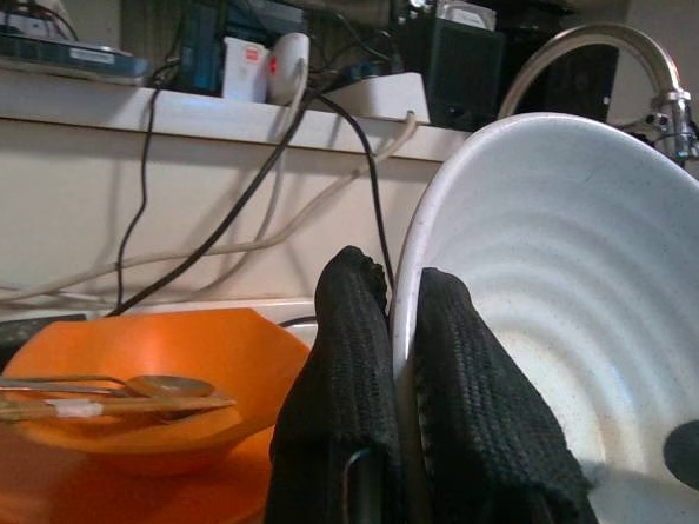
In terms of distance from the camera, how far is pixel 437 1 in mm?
625

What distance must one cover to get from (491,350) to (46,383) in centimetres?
28.8

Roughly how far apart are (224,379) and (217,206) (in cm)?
18.1

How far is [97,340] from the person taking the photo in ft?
1.160

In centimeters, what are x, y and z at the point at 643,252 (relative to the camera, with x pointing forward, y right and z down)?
(16.4, 10.3, -0.3)

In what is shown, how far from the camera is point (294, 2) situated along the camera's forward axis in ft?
1.637

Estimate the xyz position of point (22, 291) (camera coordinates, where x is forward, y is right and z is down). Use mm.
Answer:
(405, -280, 25)

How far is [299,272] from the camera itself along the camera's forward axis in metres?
0.530

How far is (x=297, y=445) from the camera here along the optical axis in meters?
0.060

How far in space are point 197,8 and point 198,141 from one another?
137 mm

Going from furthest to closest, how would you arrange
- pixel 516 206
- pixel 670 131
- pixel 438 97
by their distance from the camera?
pixel 438 97 → pixel 670 131 → pixel 516 206

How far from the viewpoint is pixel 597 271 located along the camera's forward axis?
16.7 cm

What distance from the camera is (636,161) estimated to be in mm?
149

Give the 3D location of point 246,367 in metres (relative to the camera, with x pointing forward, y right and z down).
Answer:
(0.373, -0.081, 0.084)

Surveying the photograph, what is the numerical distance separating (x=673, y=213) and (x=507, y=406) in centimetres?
13.6

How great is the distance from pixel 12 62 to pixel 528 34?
0.622 metres

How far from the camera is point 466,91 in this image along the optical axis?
24.85 inches

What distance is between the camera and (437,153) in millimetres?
536

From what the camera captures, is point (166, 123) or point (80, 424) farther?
point (166, 123)

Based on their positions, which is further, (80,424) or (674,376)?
(80,424)

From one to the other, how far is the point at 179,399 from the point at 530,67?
1.423 feet

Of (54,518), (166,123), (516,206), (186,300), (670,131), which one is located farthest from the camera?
(186,300)

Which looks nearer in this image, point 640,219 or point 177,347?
point 640,219
